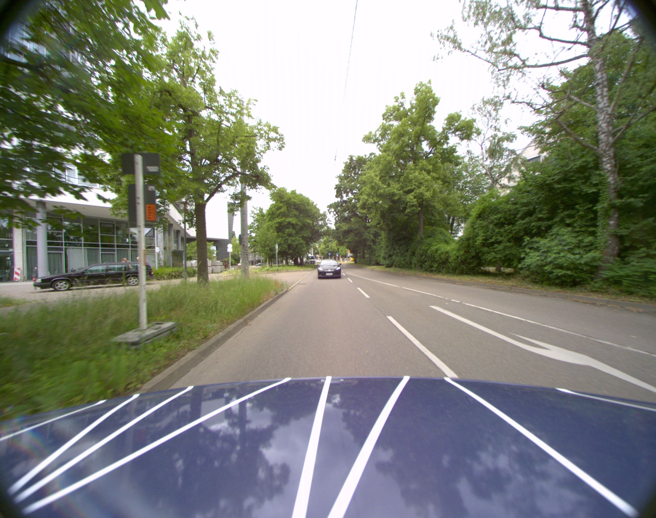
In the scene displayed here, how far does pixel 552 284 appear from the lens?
27.9 feet

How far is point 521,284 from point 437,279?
16.4 feet

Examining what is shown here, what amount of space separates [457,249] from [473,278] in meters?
1.92

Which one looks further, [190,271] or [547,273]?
[190,271]

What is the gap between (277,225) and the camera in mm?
30285

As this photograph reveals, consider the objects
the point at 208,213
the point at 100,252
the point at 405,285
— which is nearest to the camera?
the point at 405,285

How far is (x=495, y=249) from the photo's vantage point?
11.0 m

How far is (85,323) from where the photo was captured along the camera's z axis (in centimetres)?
420

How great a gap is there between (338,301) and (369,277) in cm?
1012

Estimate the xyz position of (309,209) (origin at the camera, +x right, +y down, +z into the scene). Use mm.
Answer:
(-2946, -7624, 34001)

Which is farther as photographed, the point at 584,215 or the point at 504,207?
the point at 504,207

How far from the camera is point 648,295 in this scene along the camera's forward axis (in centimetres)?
607

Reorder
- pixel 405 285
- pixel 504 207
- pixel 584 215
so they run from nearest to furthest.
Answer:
pixel 584 215 < pixel 504 207 < pixel 405 285

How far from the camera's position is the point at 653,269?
236 inches

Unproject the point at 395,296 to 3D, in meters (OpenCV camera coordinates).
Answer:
(2.88, 1.50, 10.02)

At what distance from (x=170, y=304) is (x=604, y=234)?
41.0ft

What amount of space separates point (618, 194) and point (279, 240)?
28107 mm

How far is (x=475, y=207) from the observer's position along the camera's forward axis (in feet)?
44.1

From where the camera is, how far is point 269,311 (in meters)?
7.51

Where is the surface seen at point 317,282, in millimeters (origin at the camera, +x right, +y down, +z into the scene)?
(-834, 1467, 16069)

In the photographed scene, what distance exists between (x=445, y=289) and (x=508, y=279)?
3.67 m

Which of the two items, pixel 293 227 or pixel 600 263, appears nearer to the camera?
pixel 600 263

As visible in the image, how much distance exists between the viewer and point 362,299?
925cm
